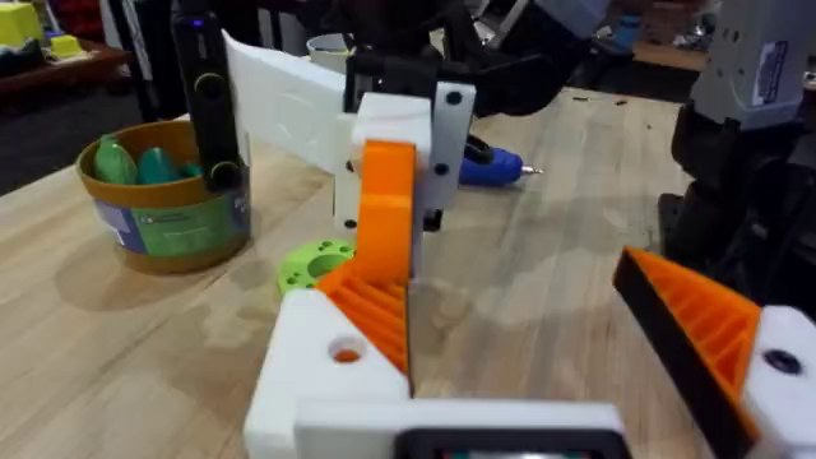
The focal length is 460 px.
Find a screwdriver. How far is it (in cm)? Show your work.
Pixel: (502, 166)
Edge pixels: (501, 149), (501, 185)
Size in the image = 185 − 149 = 36 px
Actual size ≈ 4.3 cm
Distance = focal length × actual size ÷ size in the image = 460 × 4.3 ÷ 36 = 54.9 cm
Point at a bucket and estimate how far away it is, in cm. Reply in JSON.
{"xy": [176, 225], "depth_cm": 39.0}
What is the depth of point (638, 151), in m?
0.676
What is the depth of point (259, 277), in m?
0.429
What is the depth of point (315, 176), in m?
0.589
